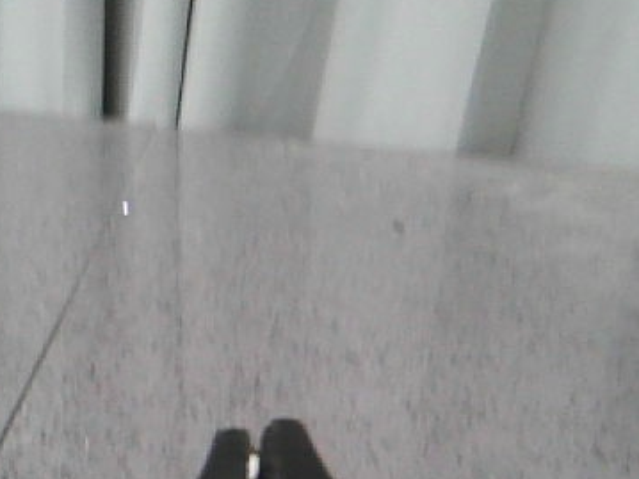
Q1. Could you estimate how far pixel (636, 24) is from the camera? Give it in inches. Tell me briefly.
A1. 28.3 inches, roughly.

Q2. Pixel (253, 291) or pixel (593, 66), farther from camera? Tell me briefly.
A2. Pixel (593, 66), by depth.

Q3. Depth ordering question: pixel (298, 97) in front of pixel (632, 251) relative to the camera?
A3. no

